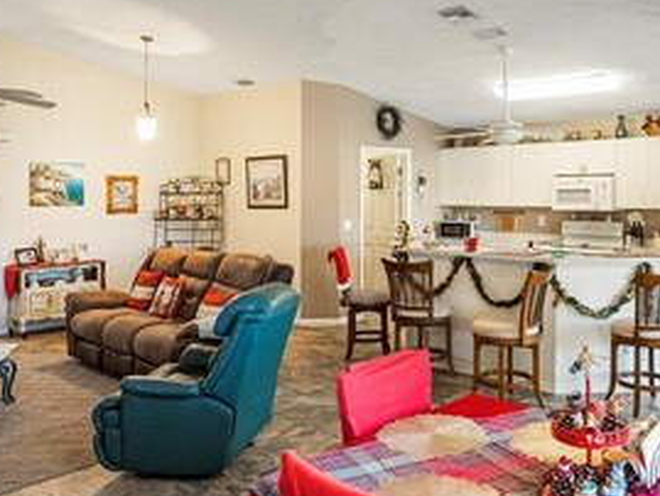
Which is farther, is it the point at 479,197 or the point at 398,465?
the point at 479,197

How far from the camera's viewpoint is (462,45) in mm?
5778

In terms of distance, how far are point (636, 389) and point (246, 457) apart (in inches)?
101

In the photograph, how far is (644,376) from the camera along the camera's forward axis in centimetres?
534

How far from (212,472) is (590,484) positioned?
9.02ft

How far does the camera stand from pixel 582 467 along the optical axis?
1924 mm

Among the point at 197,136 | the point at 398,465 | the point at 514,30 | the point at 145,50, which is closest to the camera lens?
the point at 398,465

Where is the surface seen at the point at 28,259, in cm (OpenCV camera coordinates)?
(-314, 7, 822)

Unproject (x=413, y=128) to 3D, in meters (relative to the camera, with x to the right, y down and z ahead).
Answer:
(1.04, -1.48, 8.94)

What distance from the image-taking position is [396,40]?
5919mm

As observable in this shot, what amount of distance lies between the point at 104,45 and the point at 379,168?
348 cm

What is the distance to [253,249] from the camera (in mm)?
8849

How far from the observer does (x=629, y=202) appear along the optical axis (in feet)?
24.2

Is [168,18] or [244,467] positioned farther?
[168,18]

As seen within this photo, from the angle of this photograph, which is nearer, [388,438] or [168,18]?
[388,438]

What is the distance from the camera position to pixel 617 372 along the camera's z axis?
5.42 meters

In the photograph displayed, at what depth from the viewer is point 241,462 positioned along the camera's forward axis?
4449 millimetres

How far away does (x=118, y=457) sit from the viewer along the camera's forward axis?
14.0 feet

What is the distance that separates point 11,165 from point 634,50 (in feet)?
20.6

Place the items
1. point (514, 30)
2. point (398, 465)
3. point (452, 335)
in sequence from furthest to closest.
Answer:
1. point (452, 335)
2. point (514, 30)
3. point (398, 465)

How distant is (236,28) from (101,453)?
3.62 m

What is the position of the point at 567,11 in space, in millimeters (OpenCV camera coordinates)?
(1544, -1535, 4547)

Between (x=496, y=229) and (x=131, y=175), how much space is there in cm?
443
